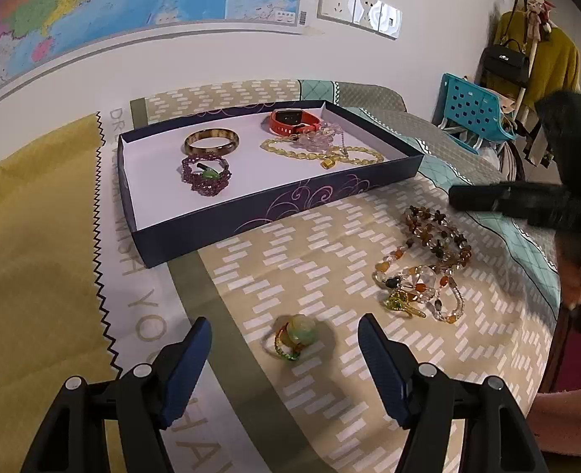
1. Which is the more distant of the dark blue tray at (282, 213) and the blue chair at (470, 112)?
Probably the blue chair.
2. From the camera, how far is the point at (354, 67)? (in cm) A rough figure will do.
About 47 centimeters.
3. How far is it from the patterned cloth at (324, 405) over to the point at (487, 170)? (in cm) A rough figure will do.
Just about 48 centimeters.
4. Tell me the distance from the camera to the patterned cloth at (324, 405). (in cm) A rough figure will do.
Depth: 10 centimeters.
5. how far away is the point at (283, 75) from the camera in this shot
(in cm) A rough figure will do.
Looks like 41 centimeters.
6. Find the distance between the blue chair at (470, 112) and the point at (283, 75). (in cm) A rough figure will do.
68 centimeters
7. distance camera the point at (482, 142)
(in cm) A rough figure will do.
The point at (482, 142) sits about 67 centimeters away.
